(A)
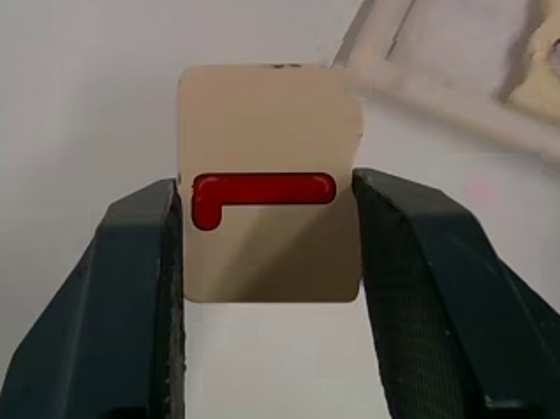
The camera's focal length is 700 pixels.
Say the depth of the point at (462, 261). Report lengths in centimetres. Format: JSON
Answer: {"answer_cm": 7.4}
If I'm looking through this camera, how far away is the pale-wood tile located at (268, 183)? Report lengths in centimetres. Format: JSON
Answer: {"answer_cm": 10.0}
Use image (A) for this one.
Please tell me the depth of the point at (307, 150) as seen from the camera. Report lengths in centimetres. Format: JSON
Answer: {"answer_cm": 10.1}
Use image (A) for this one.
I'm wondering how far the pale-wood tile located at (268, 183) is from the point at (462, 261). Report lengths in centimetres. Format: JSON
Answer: {"answer_cm": 3.4}
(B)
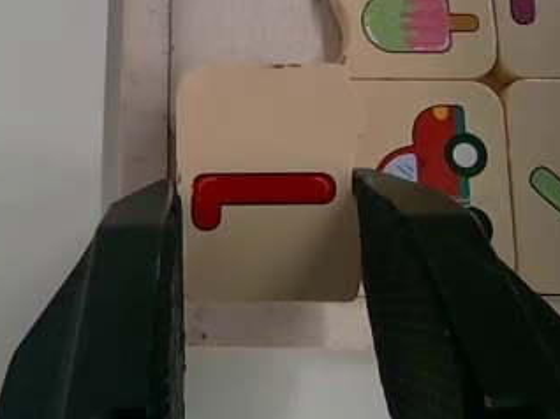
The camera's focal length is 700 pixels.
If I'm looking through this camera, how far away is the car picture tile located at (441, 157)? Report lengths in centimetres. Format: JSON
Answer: {"answer_cm": 11.9}
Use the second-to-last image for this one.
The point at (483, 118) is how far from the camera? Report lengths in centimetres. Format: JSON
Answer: {"answer_cm": 16.4}
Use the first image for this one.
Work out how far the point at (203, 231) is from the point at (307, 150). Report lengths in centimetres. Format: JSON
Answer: {"answer_cm": 1.9}
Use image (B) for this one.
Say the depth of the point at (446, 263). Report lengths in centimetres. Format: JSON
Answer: {"answer_cm": 7.6}
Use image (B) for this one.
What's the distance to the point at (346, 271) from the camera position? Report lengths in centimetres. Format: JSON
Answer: {"answer_cm": 10.2}
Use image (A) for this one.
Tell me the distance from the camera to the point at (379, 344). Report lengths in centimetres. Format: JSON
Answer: {"answer_cm": 9.6}
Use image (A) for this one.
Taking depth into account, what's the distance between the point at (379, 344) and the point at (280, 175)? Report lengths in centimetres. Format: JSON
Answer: {"answer_cm": 2.6}
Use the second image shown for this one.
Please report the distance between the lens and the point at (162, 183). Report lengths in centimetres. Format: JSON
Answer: {"answer_cm": 9.8}
